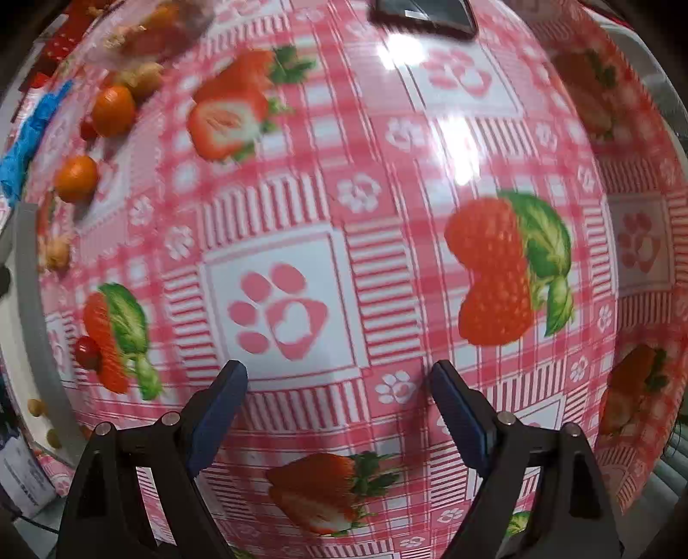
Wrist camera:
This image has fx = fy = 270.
The camera sees the surface at column 293, row 247 at a depth of 4.3 inches.
Relative to the camera, the surface at column 437, row 352 sits at a depth of 4.4 inches.
The surface at column 435, row 256 lies at a distance from the surface at column 437, row 352 of about 1.7 inches.
From the lens, the surface at column 191, row 265 is about 4.4 inches away.
The depth of the surface at column 437, row 77 is 3.8 inches.
The distance from the camera to the surface at column 505, row 198 is 4.1 inches.
